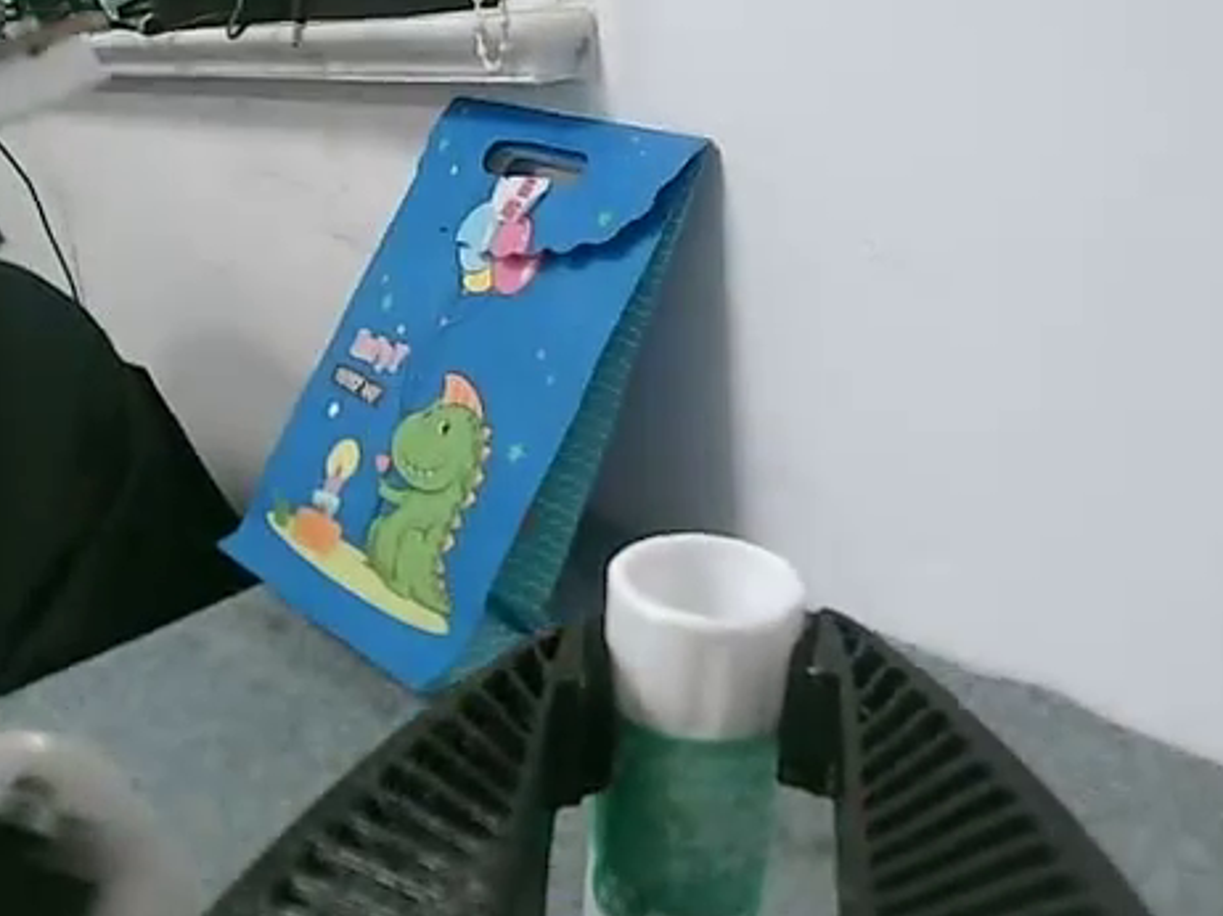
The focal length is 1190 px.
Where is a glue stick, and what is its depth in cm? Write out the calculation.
Location: (679, 848)
Endpoints: (608, 787), (774, 801)
Span in the image = sqrt((774 - 608)^2 + (801 - 787)^2) = 167 px
Physical span ≈ 1.8 cm
Distance from the camera = focal length * physical span / span in the image = 1190 * 1.8 / 167 = 12.8 cm
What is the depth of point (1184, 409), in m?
0.421
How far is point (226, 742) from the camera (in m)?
0.501
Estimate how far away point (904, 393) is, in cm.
50.1
